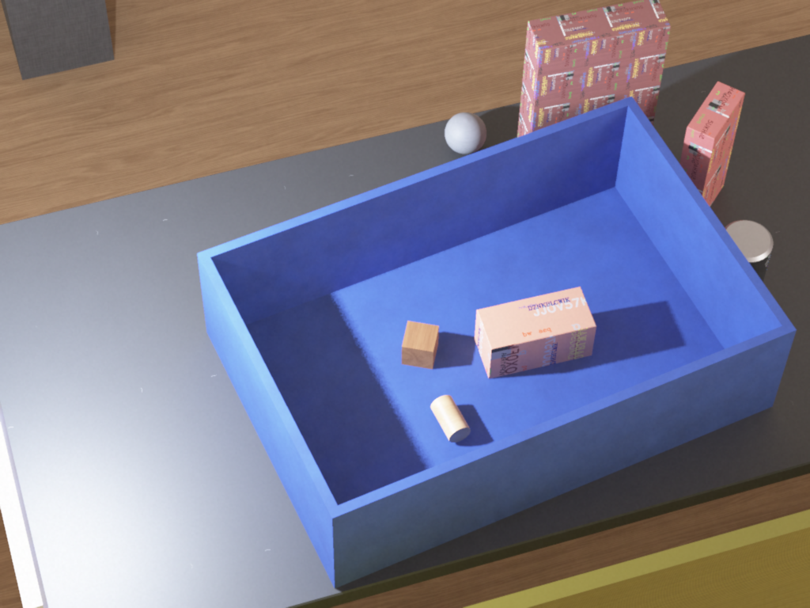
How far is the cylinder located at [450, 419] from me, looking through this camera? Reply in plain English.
The depth is 2.41 m.
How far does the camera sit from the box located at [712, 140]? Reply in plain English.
It's 2.47 m away.
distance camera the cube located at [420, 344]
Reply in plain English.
Approximately 2.46 m.
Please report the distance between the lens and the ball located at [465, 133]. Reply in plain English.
It's roughly 2.65 m from the lens.
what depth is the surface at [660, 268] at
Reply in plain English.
2.58 m, roughly.
